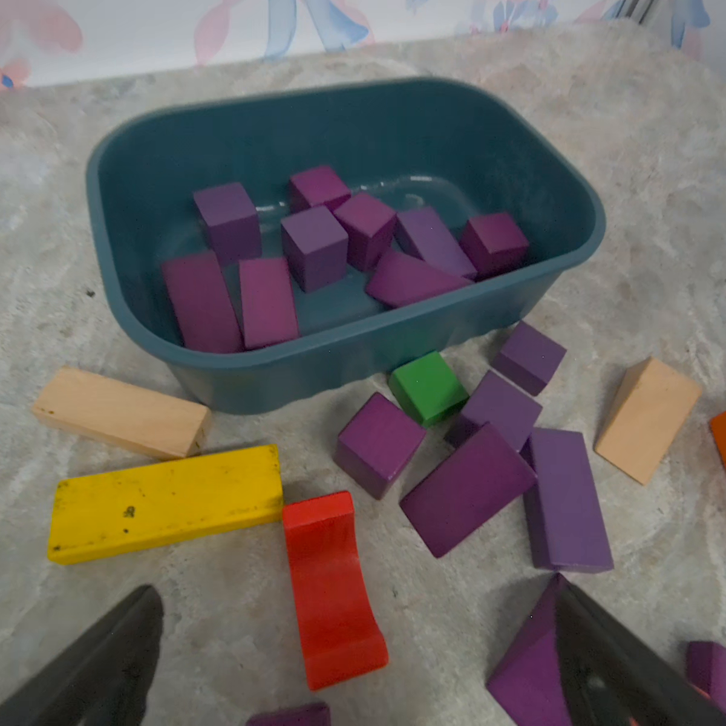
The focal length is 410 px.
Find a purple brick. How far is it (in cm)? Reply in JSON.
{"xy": [483, 477], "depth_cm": 17.1}
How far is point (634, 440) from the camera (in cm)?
21.2
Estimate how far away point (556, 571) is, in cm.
18.1
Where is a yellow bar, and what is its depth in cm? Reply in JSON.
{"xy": [156, 505], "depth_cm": 16.5}
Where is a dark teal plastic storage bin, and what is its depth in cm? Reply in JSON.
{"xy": [422, 140], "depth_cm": 28.6}
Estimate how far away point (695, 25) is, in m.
0.53
